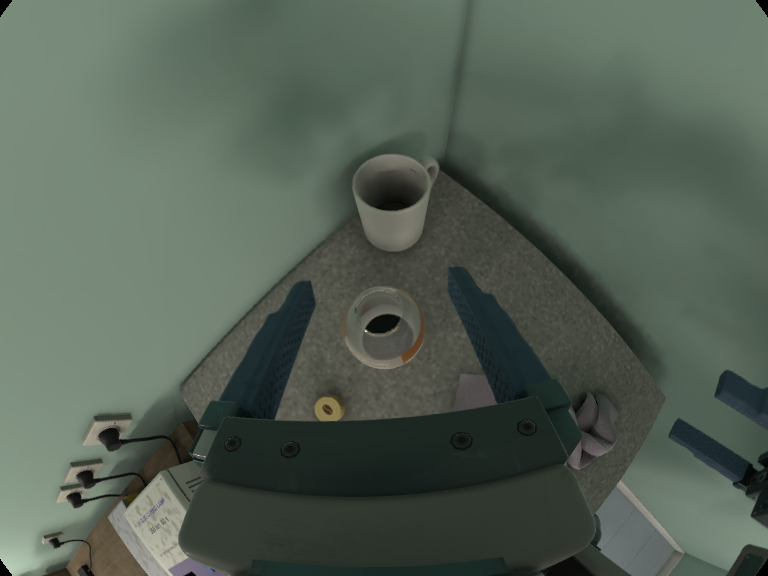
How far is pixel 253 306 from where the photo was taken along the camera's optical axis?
0.346 meters

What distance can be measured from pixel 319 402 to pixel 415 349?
0.516ft

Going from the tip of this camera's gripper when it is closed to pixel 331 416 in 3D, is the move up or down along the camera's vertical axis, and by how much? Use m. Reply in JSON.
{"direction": "down", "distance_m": 0.140}

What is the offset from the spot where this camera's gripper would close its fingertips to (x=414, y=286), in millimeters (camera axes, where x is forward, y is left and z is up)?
(169, -39, 1)

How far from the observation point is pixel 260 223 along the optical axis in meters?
0.254

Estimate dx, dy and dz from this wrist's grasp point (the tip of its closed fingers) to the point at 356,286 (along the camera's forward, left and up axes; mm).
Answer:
(173, 31, 1)

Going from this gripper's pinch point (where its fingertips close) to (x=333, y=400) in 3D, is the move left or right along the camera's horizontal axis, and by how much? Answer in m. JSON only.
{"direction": "left", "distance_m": 0.052}

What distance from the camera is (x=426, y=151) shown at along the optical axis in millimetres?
390

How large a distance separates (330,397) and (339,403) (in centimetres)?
1.2

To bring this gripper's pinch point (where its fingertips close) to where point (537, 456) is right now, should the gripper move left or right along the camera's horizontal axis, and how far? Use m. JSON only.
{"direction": "right", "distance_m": 0.033}

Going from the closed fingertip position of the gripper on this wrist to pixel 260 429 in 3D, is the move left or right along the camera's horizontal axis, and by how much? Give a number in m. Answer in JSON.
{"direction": "left", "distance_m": 0.027}

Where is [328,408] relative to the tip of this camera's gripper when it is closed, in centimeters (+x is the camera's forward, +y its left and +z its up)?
(11.6, 5.8, -13.2)

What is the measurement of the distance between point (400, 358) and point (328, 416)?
0.152 metres

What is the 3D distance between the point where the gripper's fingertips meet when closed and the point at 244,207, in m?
0.150

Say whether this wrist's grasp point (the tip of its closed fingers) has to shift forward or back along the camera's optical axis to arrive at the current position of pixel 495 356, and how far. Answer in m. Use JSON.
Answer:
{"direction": "back", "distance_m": 0.077}

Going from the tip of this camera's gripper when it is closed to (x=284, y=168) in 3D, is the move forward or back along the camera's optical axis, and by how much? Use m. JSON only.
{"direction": "forward", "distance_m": 0.058}

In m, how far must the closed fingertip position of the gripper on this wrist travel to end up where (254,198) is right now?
0.148

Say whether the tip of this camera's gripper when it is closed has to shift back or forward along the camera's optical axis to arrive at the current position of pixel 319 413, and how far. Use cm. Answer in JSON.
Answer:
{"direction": "forward", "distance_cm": 11.5}

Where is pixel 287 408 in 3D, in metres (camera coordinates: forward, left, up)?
(0.301, 0.114, -0.143)

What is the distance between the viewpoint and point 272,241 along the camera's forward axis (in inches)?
11.33
